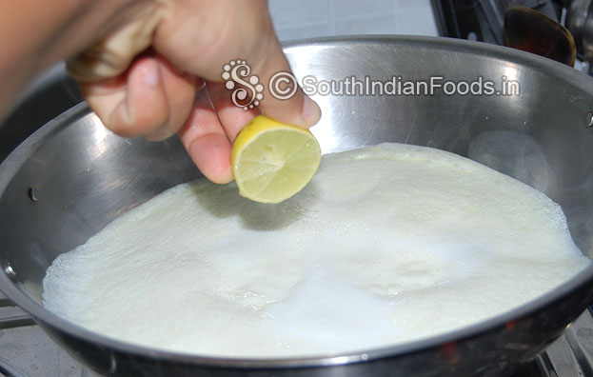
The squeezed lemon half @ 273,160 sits four hundred eighty-three millimetres from the camera.
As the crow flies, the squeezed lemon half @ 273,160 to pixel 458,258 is one hundred millimetres.
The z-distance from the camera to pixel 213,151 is four hundred ninety-nine millimetres.
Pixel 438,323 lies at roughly four hundred thirty-five millimetres from the camera.
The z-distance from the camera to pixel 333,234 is five hundred five millimetres.
